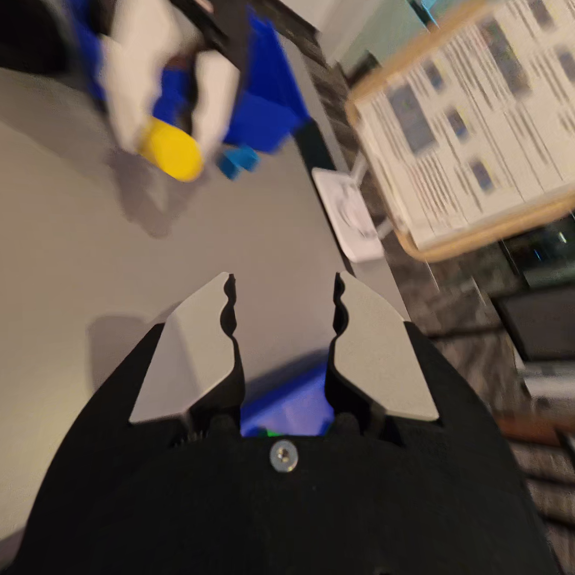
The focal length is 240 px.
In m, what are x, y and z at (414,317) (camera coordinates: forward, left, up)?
(2.077, -1.089, -0.259)

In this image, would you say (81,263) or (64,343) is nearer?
(64,343)

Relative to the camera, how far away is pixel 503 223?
35.8 centimetres

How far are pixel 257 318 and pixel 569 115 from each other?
503mm

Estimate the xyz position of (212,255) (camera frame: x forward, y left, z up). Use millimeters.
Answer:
(340, 105, 45)

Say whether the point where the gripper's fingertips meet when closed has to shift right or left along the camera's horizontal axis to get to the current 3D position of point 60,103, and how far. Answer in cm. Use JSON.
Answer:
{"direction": "left", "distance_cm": 26.6}

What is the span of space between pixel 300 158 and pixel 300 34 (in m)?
3.159

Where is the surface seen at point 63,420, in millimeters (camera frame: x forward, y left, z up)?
(208, 194, -115)

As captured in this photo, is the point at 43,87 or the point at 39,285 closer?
the point at 39,285

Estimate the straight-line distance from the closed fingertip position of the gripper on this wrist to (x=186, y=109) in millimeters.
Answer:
179

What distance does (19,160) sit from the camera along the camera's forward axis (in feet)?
0.802

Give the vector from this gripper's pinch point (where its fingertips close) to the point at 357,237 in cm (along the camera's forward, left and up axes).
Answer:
(42.4, -16.6, 11.0)

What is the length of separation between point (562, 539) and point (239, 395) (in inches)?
171.25

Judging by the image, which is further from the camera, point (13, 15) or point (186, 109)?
point (13, 15)

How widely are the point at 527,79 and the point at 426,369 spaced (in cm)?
50.4

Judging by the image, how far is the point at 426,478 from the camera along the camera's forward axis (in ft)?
0.155

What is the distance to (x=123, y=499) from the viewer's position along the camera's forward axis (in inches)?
1.74

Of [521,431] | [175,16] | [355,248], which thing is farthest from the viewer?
[521,431]

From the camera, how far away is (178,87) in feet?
1.005

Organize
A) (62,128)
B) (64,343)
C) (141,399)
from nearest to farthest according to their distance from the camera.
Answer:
(141,399) → (64,343) → (62,128)

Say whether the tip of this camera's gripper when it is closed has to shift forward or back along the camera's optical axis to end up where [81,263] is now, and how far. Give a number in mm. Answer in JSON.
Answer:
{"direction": "forward", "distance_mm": 104}

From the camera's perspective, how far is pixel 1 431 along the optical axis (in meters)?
0.187

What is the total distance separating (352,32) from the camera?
2.506 m

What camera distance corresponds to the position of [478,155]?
1.200 feet

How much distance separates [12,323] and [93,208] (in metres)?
0.137

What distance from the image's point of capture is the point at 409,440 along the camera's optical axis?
0.057 m

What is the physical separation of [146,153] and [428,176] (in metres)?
0.413
